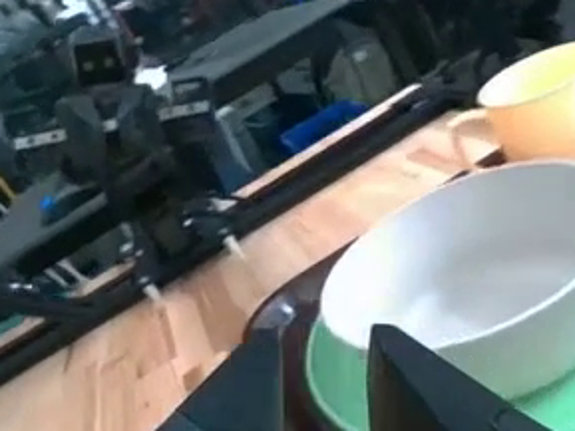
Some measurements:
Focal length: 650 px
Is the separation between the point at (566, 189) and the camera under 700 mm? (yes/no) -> yes
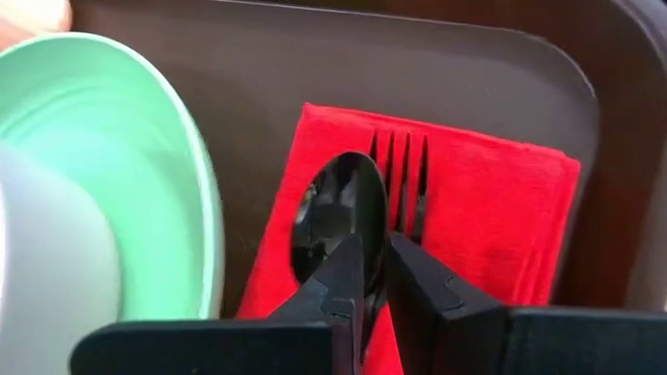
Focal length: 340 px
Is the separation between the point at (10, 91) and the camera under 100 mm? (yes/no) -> no
